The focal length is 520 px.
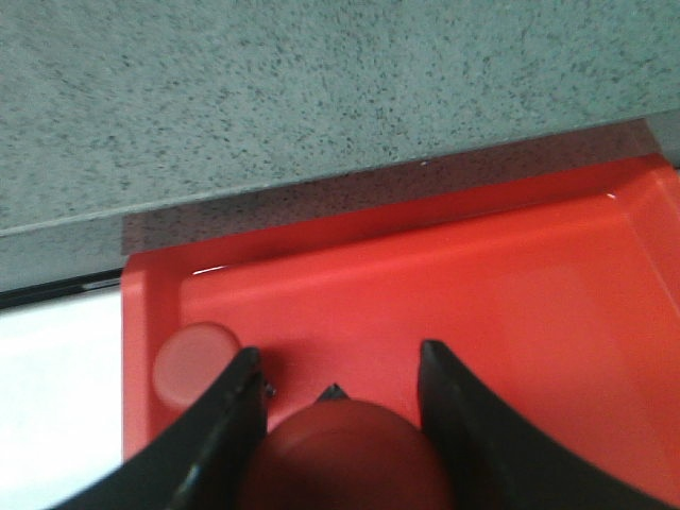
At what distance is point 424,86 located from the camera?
0.881 feet

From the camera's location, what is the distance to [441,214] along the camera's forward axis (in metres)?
0.318

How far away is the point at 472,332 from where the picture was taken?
0.300 meters

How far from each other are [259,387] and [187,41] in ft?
0.796

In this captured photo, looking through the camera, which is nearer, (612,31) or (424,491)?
(424,491)

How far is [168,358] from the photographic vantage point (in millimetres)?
225

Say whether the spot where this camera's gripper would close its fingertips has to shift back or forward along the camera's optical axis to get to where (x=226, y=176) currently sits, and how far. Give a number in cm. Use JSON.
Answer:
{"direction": "forward", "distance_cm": 13.0}

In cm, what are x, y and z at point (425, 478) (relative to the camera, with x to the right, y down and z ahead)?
(1.5, 3.9, 8.7)

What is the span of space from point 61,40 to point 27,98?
42 millimetres

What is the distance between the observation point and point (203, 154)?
9.96 inches

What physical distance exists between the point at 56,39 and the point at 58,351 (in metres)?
0.177

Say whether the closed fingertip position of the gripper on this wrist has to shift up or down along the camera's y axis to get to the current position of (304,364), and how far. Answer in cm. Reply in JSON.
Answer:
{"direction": "down", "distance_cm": 3.6}

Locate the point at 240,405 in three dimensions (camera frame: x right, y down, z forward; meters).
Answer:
(-0.016, 0.027, 0.088)

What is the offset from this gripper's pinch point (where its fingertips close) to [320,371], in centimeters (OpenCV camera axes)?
(-1.2, 4.0, 17.5)

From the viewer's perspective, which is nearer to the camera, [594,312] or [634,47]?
[634,47]

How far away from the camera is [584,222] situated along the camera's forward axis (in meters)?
0.329

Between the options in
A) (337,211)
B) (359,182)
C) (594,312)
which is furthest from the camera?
(594,312)

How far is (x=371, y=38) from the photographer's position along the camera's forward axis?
0.935ft

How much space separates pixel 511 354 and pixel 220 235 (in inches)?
6.80

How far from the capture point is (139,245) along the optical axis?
269 mm

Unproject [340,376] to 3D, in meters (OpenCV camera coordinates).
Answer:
(0.002, 0.074, 0.289)

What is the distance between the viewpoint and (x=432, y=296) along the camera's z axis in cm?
31.0

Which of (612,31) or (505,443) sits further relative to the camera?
(612,31)

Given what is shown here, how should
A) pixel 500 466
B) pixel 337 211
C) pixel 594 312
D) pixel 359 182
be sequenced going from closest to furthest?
pixel 500 466 → pixel 359 182 → pixel 337 211 → pixel 594 312

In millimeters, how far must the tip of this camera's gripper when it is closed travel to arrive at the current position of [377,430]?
25

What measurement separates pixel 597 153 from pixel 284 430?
253 millimetres

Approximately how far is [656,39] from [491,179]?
0.115m
